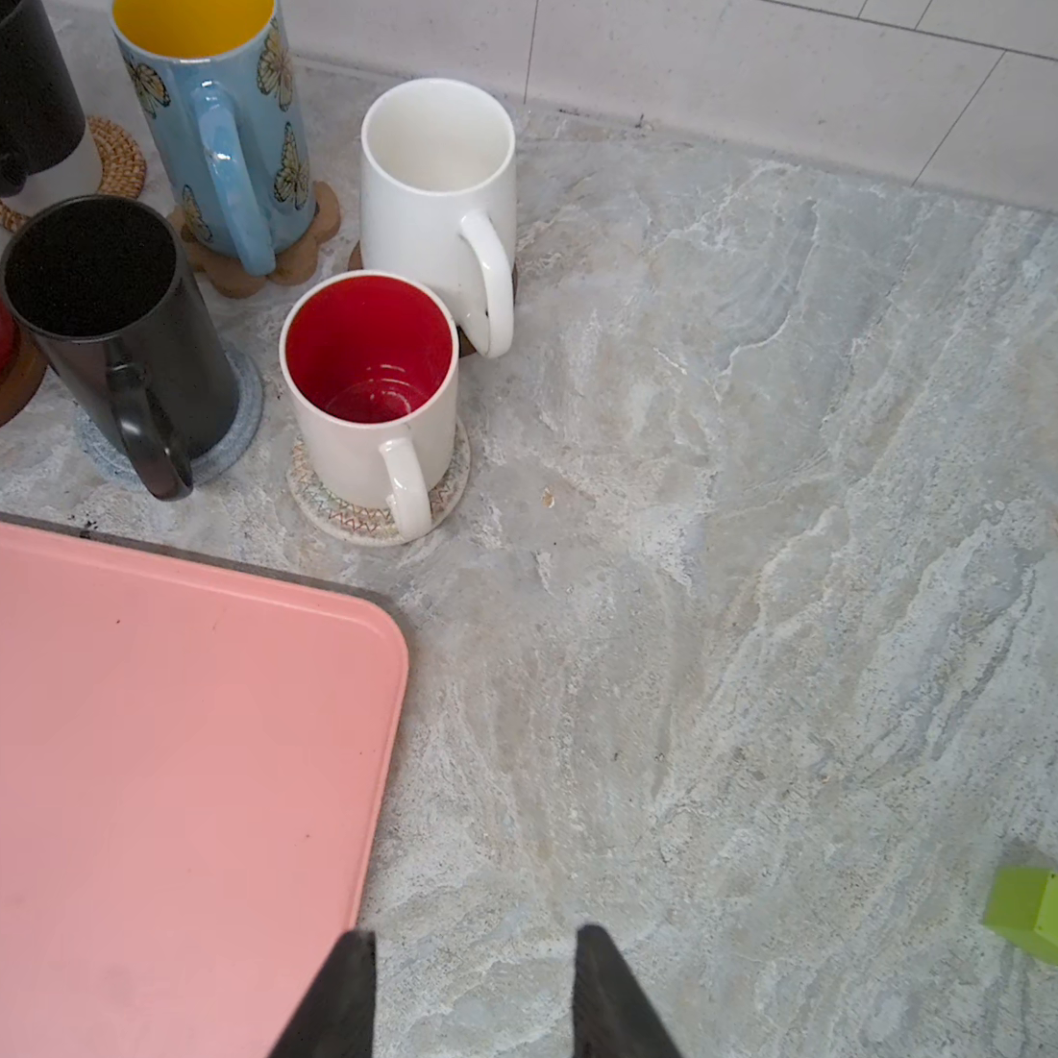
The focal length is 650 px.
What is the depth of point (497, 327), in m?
0.36
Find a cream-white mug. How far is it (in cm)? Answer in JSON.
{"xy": [451, 214], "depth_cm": 33.6}
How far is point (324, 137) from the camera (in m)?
0.47
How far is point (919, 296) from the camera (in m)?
0.44
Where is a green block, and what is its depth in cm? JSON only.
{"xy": [1046, 916], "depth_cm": 28.9}
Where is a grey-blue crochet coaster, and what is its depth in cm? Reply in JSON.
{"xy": [239, 435], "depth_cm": 38.2}
